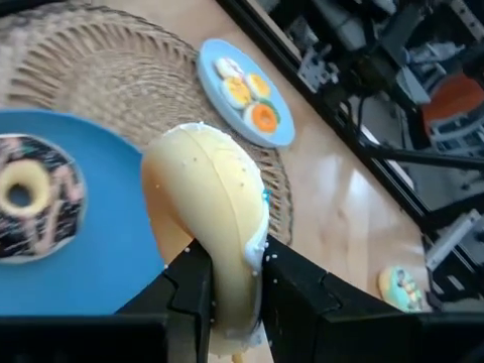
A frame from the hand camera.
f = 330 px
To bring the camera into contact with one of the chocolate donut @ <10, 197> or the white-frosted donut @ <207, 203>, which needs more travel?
The chocolate donut.
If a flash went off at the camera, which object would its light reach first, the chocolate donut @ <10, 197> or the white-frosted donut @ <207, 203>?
The white-frosted donut.
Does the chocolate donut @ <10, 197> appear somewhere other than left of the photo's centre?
No.
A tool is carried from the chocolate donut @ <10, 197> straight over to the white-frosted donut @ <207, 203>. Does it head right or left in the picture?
Right.
